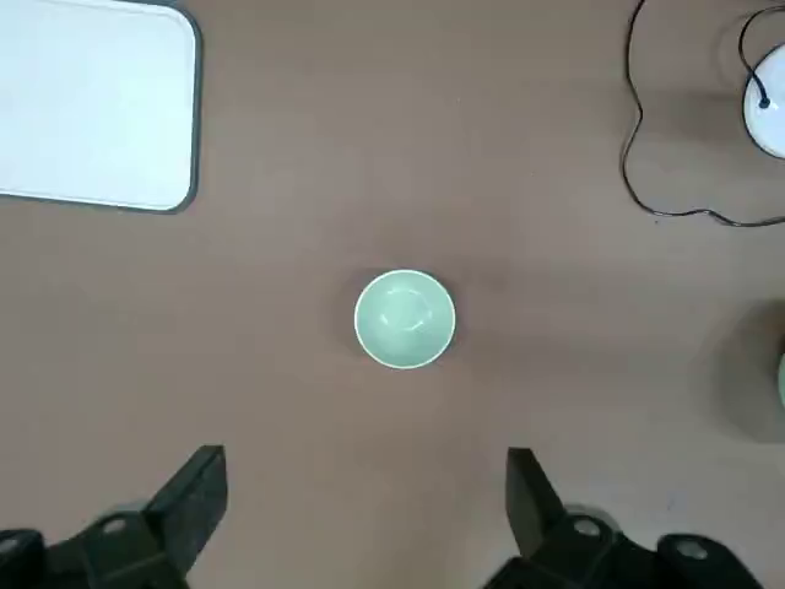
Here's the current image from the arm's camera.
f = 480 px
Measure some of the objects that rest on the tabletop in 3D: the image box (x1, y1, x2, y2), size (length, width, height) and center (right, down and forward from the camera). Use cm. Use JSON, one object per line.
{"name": "light green bowl", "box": [354, 270, 456, 369], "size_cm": [11.9, 11.7, 3.8], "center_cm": [1.6, 2.9, 60.0]}

